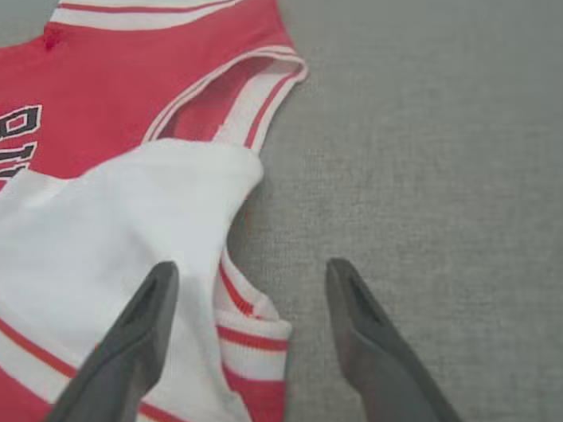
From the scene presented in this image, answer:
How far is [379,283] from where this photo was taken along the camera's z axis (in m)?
0.127

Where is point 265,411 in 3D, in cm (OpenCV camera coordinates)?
(-0.5, 5.8, 10.9)

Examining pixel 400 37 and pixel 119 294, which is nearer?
pixel 119 294

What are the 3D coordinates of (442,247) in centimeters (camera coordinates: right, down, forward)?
(5.1, 1.2, 13.0)

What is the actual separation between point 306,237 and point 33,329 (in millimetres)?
102

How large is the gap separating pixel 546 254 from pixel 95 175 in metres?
0.158

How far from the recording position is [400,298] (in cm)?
12.3

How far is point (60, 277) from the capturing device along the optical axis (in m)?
0.136

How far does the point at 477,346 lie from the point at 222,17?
20.9 cm

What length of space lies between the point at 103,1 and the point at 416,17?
8.09 inches

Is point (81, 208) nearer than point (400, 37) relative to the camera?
Yes

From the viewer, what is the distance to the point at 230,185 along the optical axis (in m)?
0.140

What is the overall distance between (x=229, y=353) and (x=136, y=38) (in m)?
0.212

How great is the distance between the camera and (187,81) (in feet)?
0.658

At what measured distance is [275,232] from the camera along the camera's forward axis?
5.69 inches

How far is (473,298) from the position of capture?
120 millimetres

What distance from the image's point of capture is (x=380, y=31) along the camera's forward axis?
0.204 m

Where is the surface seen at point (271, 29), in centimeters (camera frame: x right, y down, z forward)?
(-0.6, -9.6, 21.4)

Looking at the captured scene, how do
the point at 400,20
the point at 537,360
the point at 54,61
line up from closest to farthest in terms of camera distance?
the point at 537,360, the point at 400,20, the point at 54,61

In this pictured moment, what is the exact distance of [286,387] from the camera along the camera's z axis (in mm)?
115

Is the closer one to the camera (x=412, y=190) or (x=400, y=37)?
(x=412, y=190)

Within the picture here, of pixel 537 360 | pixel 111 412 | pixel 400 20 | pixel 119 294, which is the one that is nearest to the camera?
pixel 111 412
